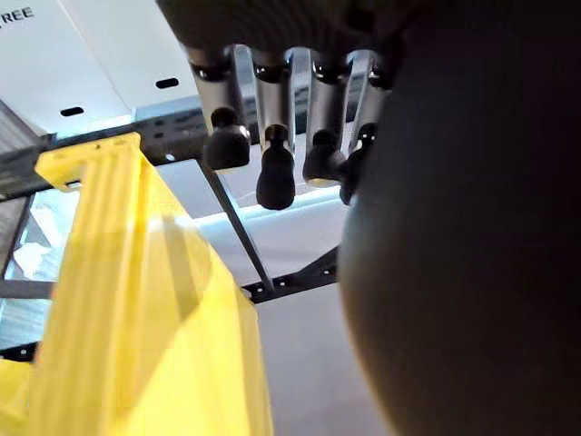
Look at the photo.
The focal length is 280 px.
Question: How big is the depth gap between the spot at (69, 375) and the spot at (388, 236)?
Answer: Around 0.027 m.

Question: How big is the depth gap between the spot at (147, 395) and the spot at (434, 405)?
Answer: Around 0.047 m.

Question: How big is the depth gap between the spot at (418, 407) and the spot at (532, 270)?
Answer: Around 0.023 m.

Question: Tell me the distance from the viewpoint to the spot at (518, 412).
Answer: Around 0.050 m.

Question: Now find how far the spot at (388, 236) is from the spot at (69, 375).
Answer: Around 0.112 m.

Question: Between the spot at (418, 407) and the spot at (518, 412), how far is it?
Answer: Around 0.022 m.

